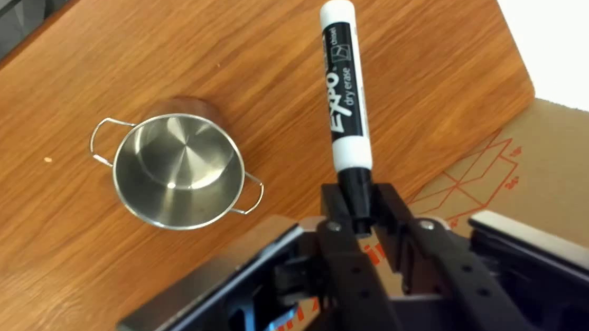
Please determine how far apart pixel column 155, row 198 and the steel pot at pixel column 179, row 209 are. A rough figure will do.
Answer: ~22 millimeters.
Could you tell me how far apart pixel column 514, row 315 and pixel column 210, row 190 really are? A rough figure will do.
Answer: ~303 millimeters.
